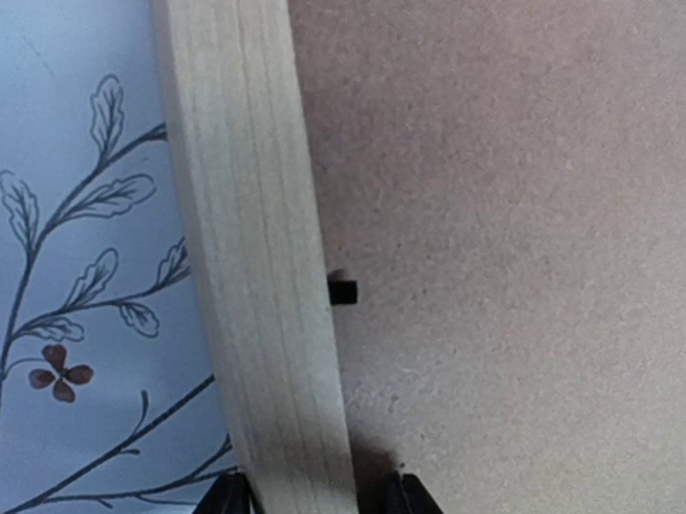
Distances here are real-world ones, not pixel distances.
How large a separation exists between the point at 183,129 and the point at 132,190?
0.94 inches

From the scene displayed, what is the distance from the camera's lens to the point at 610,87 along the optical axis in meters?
0.109

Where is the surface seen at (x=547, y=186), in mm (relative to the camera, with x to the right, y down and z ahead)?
(47, -16, 104)

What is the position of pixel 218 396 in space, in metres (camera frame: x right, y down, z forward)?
(-0.026, 0.029, 0.096)

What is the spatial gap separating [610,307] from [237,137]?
10.9cm

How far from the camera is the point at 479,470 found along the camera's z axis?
0.367 feet

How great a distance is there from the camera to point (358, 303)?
90mm

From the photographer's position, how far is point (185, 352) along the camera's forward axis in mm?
92

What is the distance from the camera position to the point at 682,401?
0.156 m

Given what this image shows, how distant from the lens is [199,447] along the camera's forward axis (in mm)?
96

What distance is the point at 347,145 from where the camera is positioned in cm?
8.5

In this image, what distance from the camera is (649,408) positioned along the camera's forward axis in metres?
0.143

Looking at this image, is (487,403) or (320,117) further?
(487,403)

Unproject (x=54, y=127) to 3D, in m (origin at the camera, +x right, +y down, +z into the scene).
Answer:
(-0.052, -0.024, 0.075)

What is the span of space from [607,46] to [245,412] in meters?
0.122

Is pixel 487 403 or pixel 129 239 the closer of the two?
pixel 129 239

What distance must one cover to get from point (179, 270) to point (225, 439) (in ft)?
0.128

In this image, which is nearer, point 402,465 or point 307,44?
point 307,44

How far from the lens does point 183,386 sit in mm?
93

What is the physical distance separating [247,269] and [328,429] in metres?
0.032

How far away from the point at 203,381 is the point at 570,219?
0.091 meters
